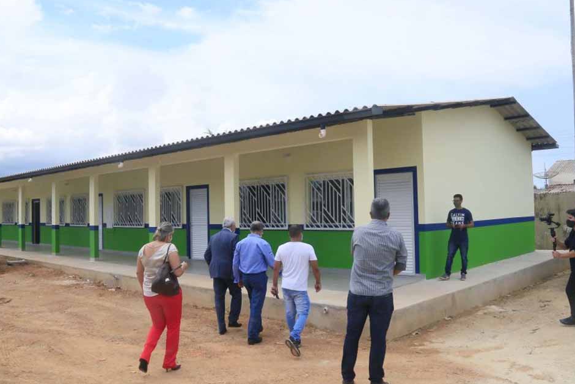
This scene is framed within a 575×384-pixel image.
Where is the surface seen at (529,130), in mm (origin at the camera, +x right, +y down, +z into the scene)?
(5983, -1519, 12662)

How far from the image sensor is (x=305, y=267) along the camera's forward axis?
6007 mm

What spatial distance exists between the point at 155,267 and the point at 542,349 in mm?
4579

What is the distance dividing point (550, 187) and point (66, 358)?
71.7ft

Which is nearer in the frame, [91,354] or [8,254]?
[91,354]

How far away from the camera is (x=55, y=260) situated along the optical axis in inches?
561

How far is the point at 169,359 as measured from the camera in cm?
542

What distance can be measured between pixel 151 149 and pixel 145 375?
270 inches

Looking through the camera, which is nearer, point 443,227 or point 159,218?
point 443,227

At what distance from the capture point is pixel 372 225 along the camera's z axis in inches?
184

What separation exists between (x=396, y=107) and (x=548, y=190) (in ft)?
50.5

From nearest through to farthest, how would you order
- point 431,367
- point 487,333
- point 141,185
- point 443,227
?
point 431,367
point 487,333
point 443,227
point 141,185

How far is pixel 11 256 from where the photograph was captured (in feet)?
52.5

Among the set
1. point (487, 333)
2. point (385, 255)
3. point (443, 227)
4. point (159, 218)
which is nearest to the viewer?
point (385, 255)

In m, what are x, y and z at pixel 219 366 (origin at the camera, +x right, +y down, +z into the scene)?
(-0.75, 1.92, 5.66)

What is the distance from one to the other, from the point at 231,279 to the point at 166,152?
16.7 feet

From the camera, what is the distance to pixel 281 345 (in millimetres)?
6453

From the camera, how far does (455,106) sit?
953 centimetres

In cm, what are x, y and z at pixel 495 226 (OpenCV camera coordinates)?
(457, 76, 1123)

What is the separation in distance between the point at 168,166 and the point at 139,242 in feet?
9.20

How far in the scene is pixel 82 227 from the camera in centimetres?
1874

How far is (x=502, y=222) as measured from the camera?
11603 millimetres

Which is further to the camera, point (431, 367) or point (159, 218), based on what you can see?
point (159, 218)
